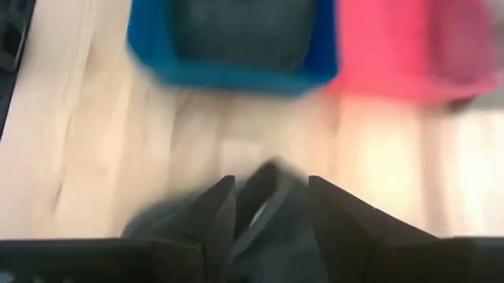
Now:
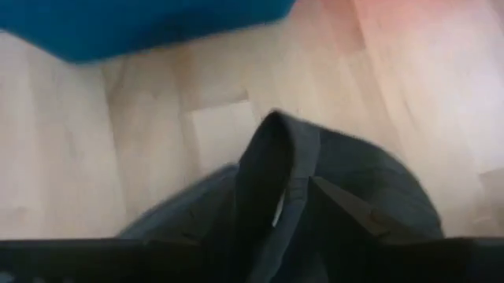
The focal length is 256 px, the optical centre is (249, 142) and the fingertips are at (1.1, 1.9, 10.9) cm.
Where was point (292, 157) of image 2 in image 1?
[276, 189]
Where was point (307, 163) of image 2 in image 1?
[281, 194]
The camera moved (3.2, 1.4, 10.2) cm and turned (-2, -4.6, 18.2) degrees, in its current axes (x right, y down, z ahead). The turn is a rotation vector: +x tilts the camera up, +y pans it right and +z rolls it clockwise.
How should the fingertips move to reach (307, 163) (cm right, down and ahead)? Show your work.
Same point in image 1: (281, 194)
Lens distortion: small, but the shift is too small to rely on once the turn is undone
Depth ≈ 14.5 cm
Right of the camera = (x - centre x) * depth / focal length = (307 - 249) * 14.5 / 256 = 3.3 cm
Down from the camera = (y - centre y) * depth / focal length = (163 - 142) * 14.5 / 256 = 1.2 cm
From the fingertips = (right, down, depth) - fingertips = (3.3, 1.2, 14.5) - (1.1, 1.9, 10.9) = (2.2, -0.7, 3.6) cm
Would closing now pinch that exact spot? no
